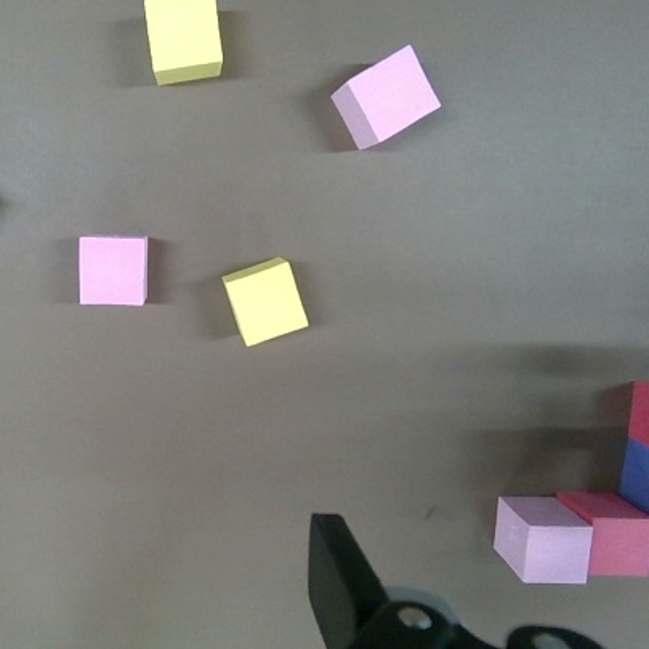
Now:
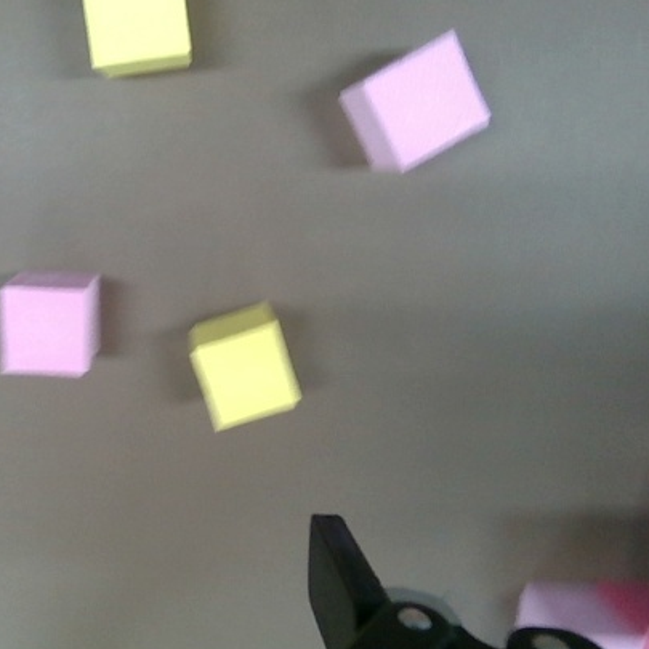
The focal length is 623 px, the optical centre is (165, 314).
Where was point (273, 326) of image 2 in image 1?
[286, 264]
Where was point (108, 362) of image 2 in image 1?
[155, 307]
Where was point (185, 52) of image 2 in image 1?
[219, 62]
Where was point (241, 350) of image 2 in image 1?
[262, 283]
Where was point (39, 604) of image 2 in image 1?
[94, 521]
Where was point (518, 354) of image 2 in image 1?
[479, 296]
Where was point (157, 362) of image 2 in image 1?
[195, 307]
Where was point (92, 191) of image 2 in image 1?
[144, 171]
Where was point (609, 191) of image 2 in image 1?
[538, 165]
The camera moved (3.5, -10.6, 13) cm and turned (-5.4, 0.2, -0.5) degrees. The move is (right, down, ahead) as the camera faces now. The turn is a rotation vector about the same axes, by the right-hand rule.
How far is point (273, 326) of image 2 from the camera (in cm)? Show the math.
Same point in image 1: (286, 264)
Lens distortion: small
Without the rotation = (286, 264) rotated by (5.4, -0.2, 0.5) degrees = (286, 205)
Disparity in y = 205 - 326 = -121 px
Pixels from centre = 205 - 314 = -109 px
Depth = (focal length · move down - pixels from centre · move ahead) / disparity = (623 · (-10.6) - (-109) · 13) / (-121) = (-6603.8 - (-1417)) / (-121) = -5186.8 / (-121) = 42.9 cm
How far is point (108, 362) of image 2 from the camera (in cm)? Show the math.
Same point in image 1: (155, 307)
Lens distortion: small
Without the rotation = (155, 307) rotated by (5.4, -0.2, 0.5) degrees = (153, 248)
Disparity in y = 248 - 362 = -114 px
Pixels from centre = 248 - 314 = -66 px
Depth = (focal length · move down - pixels from centre · move ahead) / disparity = (623 · (-10.6) - (-66) · 13) / (-114) = (-6603.8 - (-858)) / (-114) = -5745.8 / (-114) = 50.4 cm
